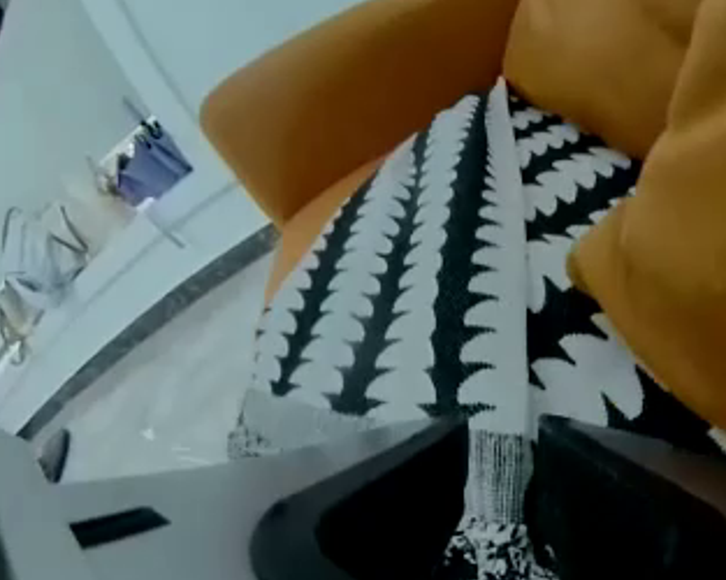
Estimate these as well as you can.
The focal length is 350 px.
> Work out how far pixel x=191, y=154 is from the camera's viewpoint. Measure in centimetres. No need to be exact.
121 cm, roughly.
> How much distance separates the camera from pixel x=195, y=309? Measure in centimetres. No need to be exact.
Pixel x=195, y=309 sits about 152 cm away.
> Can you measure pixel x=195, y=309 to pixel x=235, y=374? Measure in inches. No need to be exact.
approx 23 in
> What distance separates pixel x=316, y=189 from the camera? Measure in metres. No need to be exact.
0.49 m or so.
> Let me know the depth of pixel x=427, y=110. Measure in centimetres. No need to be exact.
Close to 43 cm.
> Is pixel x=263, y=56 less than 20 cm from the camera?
no
